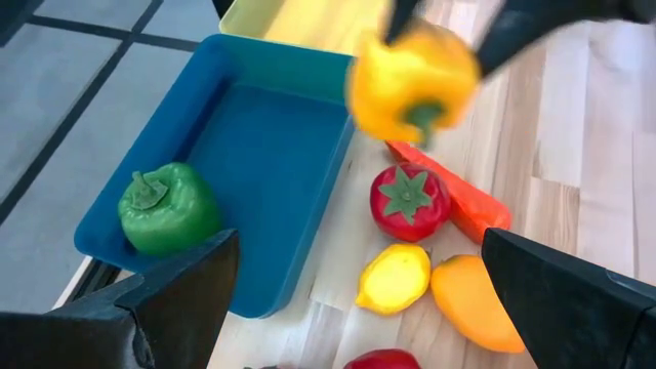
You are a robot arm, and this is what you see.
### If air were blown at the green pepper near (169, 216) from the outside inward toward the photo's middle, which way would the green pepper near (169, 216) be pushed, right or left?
right

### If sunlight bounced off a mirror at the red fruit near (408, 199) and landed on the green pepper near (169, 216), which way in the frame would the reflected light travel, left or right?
left

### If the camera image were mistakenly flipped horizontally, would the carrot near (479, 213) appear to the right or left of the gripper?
left

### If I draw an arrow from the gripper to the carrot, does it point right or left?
right

